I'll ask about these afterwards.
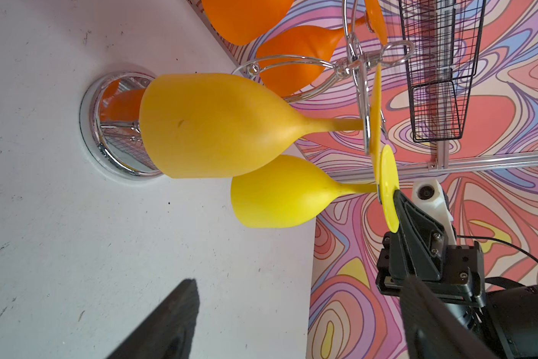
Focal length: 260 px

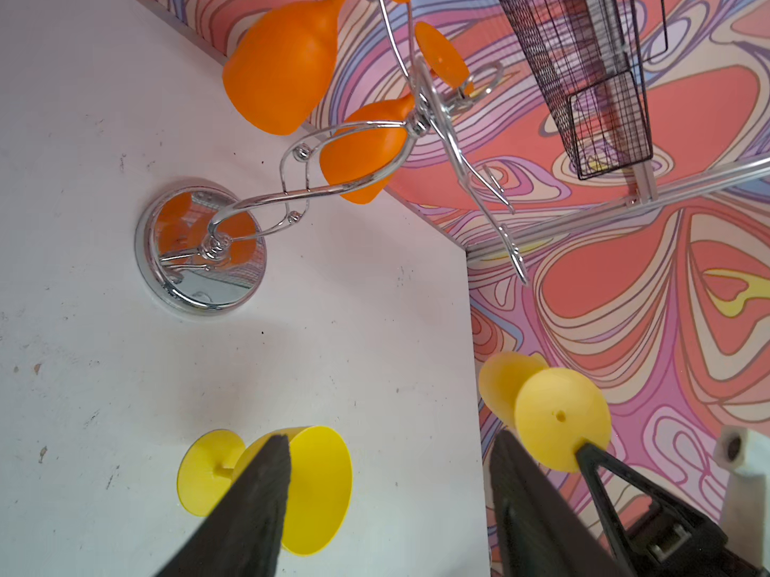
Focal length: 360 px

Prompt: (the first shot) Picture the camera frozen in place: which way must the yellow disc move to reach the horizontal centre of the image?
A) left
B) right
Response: A)

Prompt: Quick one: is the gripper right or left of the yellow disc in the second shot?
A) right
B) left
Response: B)

